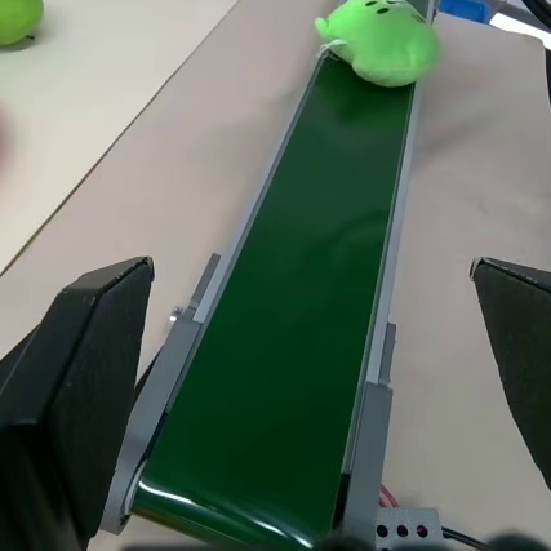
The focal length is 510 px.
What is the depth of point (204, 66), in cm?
50.9
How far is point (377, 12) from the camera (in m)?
0.384
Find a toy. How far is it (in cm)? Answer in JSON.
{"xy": [376, 31], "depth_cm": 38.2}
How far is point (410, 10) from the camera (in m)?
0.387
